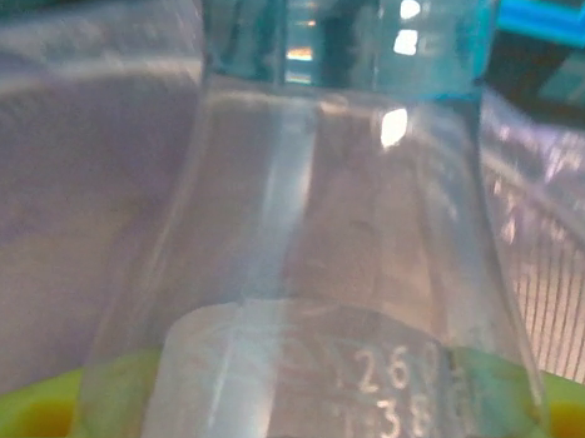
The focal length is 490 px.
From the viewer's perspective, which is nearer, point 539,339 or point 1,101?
point 1,101

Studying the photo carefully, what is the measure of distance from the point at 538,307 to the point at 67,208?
0.505 feet

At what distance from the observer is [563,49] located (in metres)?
0.26

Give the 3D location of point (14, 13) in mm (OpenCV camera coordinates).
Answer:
(-149, -110, 255)

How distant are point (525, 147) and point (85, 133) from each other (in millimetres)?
127

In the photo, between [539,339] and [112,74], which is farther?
[539,339]

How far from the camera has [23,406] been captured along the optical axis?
0.06 meters

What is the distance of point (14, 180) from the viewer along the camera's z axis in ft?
0.45

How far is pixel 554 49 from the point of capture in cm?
26.4

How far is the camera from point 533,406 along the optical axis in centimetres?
6.8

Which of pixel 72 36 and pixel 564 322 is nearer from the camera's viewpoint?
pixel 72 36

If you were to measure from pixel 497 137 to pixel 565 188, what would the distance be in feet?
0.08

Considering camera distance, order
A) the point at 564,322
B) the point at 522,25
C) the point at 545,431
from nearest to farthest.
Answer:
1. the point at 545,431
2. the point at 564,322
3. the point at 522,25

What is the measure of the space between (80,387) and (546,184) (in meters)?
0.13

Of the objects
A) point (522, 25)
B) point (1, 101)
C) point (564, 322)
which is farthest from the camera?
point (522, 25)

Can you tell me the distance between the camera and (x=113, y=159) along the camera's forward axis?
0.15m

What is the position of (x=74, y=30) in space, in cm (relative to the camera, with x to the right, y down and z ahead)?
(-5.8, -5.0, 12.7)

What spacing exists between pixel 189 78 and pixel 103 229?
69 millimetres

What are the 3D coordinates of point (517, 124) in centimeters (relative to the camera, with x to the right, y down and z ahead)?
(6.6, -2.8, 14.1)

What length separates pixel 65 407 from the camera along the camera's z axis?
0.07 metres

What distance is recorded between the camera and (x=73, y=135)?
13.8 cm

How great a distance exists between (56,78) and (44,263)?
0.07 metres

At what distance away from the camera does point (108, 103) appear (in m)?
0.14
